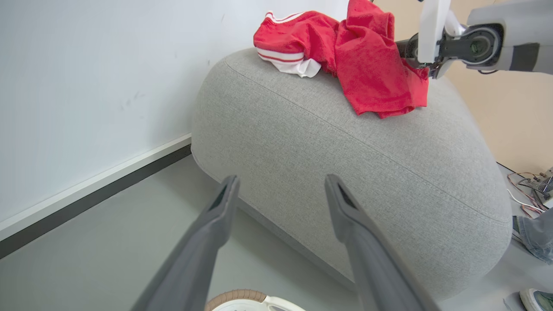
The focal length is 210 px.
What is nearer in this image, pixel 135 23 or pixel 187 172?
pixel 135 23

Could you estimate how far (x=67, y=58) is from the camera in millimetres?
273

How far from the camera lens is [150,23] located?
1.120ft

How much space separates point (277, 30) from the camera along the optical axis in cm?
34.8

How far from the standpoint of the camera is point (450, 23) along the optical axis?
237 mm

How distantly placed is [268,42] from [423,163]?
0.29m

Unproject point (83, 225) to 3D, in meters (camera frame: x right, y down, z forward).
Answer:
(-0.379, 0.119, 0.397)

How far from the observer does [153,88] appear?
41.4 centimetres

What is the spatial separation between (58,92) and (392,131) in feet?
1.58

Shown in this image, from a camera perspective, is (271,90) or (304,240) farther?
(304,240)

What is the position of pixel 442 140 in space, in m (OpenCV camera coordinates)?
(0.246, -0.036, 0.306)

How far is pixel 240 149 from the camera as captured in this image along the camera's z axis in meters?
0.36

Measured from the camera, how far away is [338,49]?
1.055 ft

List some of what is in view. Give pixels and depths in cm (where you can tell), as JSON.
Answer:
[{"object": "trouser leg", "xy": [535, 237]}, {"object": "shoe", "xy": [537, 300]}, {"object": "seat", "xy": [346, 151], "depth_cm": 29.1}, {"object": "dark baseboard", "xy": [86, 198], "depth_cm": 40.7}]

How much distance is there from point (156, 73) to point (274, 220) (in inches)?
14.34

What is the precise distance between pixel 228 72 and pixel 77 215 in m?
0.41

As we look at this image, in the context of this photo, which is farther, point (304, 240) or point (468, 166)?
point (304, 240)

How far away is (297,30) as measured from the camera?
314mm
